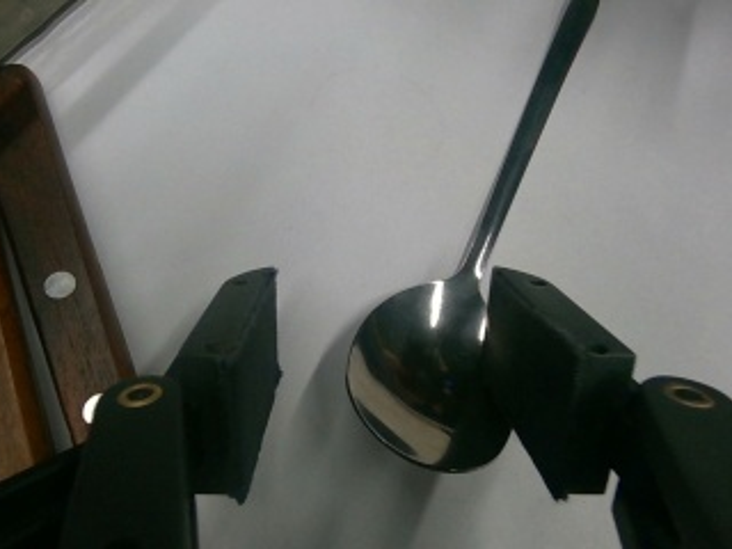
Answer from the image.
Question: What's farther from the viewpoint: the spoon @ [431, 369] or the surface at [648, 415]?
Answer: Probably the spoon @ [431, 369].

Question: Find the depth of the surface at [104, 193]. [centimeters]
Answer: Roughly 11.7 cm.

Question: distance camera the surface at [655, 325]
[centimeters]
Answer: About 13.5 cm from the camera.

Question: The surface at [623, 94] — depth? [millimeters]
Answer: Approximately 170 mm.

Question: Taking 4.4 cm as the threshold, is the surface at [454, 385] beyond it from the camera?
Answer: Yes

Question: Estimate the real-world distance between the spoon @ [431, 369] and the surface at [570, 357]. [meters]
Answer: I'd say 0.032 m.

